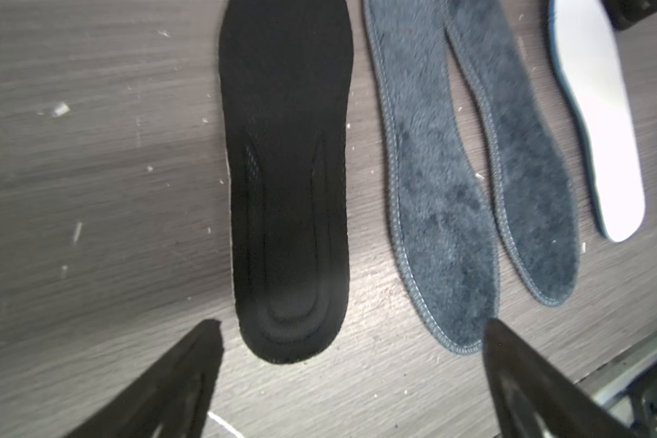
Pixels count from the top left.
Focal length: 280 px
(1) Were the black insole at (x=285, y=36) swapped with the white insole at (x=581, y=31), would the black insole at (x=285, y=36) move toward the right side of the frame?
[A] no
[B] yes
Solution: B
(2) Nudge the white insole at (x=581, y=31) a little rightward in the picture: are the black insole at (x=285, y=36) and the white insole at (x=581, y=31) then further apart or closer together?
[A] closer together
[B] further apart
Solution: B
